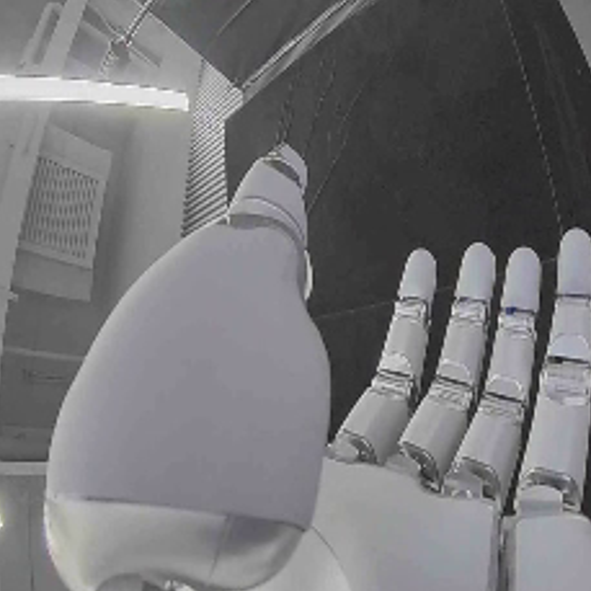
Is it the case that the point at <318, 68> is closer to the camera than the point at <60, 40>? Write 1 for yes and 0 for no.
1
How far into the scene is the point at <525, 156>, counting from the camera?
Approx. 25.8 in
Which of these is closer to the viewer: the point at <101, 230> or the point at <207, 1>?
The point at <207, 1>
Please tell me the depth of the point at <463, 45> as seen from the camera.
Approx. 28.6 in
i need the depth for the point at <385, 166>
Approx. 33.8 in
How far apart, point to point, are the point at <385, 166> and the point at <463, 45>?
Approx. 12.8 in
